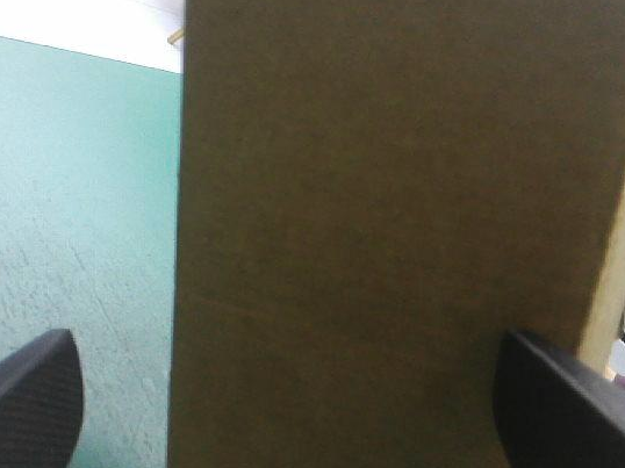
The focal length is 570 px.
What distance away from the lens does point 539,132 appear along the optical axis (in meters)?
0.113

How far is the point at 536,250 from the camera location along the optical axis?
0.118m

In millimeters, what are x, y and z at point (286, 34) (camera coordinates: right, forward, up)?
(-6, 125, 44)

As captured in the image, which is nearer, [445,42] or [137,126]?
[445,42]

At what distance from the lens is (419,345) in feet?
0.431

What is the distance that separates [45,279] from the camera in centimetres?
47.7

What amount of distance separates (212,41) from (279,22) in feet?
0.055

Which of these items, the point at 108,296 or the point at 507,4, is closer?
the point at 507,4

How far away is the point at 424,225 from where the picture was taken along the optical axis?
12.4 cm

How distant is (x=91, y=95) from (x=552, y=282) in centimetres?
72.0

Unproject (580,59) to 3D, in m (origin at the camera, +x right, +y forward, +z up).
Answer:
(0.049, 0.108, 0.032)

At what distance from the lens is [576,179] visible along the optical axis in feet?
0.371

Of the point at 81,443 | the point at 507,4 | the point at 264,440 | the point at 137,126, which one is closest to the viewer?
the point at 507,4

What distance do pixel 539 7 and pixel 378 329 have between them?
2.92 inches

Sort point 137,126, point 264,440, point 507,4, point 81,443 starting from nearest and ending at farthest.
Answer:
point 507,4, point 264,440, point 81,443, point 137,126

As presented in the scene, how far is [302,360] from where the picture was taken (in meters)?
0.144

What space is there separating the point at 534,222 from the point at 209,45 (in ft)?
0.264

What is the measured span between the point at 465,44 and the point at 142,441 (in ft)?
1.366

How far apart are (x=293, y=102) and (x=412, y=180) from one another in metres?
0.032

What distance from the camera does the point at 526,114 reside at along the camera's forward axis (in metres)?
0.113

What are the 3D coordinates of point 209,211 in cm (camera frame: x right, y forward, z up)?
(-2.5, 14.1, 0.5)

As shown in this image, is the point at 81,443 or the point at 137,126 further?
the point at 137,126

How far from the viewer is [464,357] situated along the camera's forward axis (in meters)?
0.128
